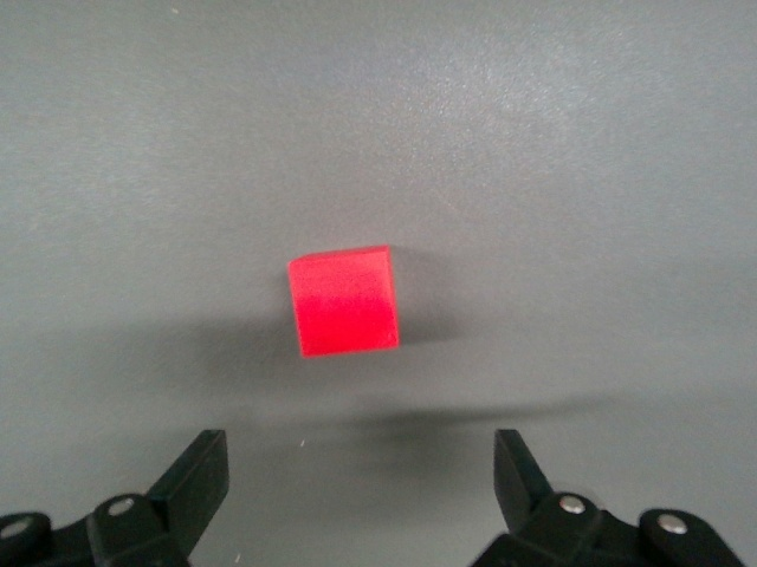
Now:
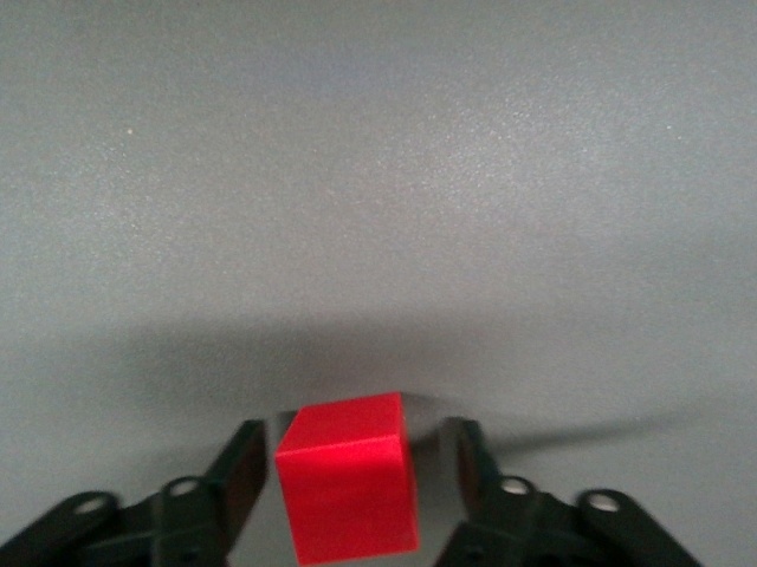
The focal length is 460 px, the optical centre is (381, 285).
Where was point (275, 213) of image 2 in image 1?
[292, 87]
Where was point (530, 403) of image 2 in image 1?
[493, 258]
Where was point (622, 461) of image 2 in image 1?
[566, 311]
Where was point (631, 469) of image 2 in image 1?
[572, 318]
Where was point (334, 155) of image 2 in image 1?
[344, 41]
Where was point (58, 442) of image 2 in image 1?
[102, 273]
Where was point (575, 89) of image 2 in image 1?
out of view
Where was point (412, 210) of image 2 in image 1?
[405, 91]
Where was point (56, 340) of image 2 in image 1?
[103, 187]
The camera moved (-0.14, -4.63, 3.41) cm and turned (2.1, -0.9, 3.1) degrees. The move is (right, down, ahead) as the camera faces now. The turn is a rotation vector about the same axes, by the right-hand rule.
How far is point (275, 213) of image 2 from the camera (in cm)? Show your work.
In image 1: (292, 87)
Lens distortion: small
With the camera's turn undone = (292, 87) rotated by (-2.1, 0.9, -3.1) degrees = (291, 112)
Parallax in y = 112 − 213 = -101 px
Pixels from centre = 112 − 285 = -173 px
Depth = (focal length × move down − pixels from centre × move ahead) ÷ parallax = (460 × (-4.63) − (-173) × 3.41) ÷ (-101) = (-2129.8 − (-589.93)) ÷ (-101) = -1539.87 ÷ (-101) = 15.2 cm
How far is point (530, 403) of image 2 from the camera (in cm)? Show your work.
In image 1: (493, 258)
Lens distortion: small
With the camera's turn undone = (493, 258) rotated by (-2.1, 0.9, -3.1) degrees = (499, 269)
Parallax in y = 269 − 403 = -134 px
Pixels from centre = 269 − 285 = -16 px
Depth = (focal length × move down − pixels from centre × move ahead) ÷ parallax = (460 × (-4.63) − (-16) × 3.41) ÷ (-134) = (-2129.8 − (-54.56)) ÷ (-134) = -2075.24 ÷ (-134) = 15.5 cm
